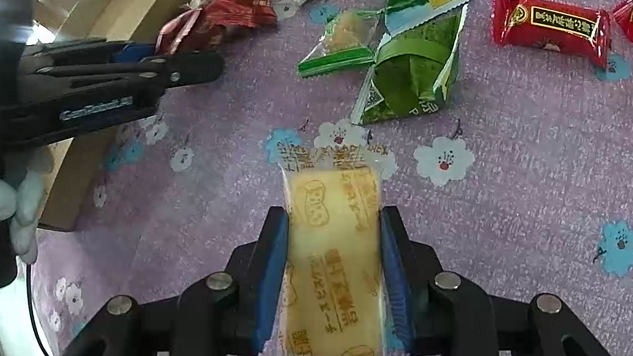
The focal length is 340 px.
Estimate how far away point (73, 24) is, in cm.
32.2
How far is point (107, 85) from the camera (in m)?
0.112
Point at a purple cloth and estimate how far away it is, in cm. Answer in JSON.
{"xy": [601, 191], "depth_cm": 10.7}
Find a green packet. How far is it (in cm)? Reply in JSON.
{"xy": [413, 73], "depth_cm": 13.3}
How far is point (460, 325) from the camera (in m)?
0.061
